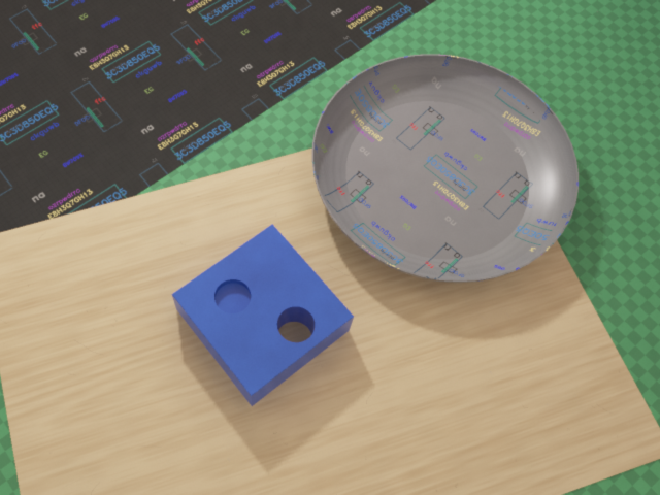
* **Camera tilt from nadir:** 26 degrees
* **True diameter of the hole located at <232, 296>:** 2.9 cm
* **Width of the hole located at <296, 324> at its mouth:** 3.0 cm
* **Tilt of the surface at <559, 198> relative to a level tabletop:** 42 degrees
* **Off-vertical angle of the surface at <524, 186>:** 88 degrees
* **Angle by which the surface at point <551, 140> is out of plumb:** 45 degrees
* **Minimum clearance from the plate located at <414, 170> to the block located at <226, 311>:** 4.4 cm
